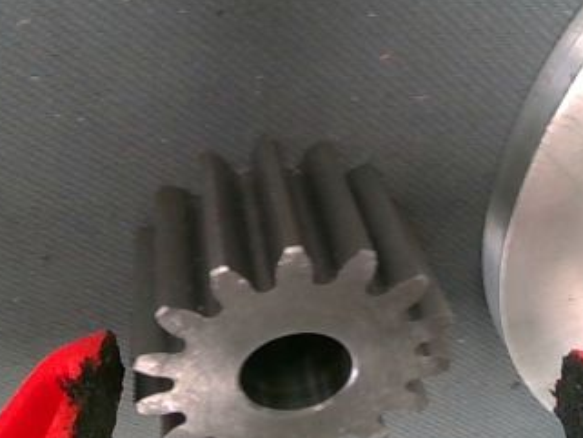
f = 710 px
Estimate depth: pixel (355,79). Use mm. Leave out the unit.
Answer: 95
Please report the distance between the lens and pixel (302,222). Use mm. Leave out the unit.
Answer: 90
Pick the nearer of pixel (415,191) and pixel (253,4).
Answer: pixel (253,4)
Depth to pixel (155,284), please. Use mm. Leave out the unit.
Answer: 90
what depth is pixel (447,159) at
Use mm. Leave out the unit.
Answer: 105
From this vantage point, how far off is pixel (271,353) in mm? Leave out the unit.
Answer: 97
